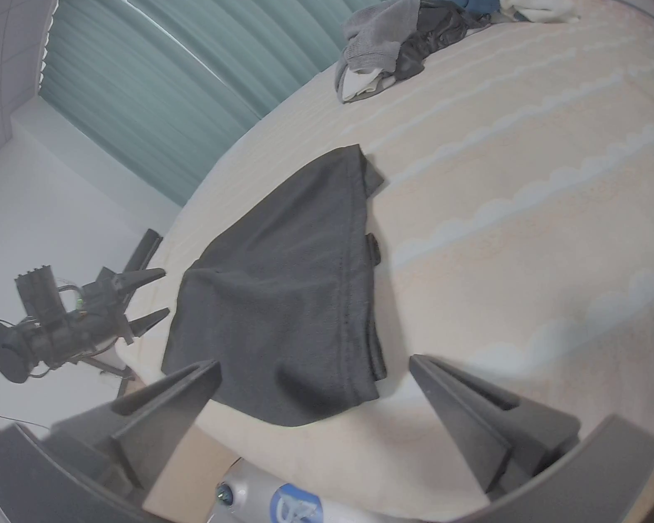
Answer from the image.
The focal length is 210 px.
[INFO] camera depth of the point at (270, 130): 0.686 metres
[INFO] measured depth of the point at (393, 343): 0.109 metres
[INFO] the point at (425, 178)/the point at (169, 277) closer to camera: the point at (425, 178)
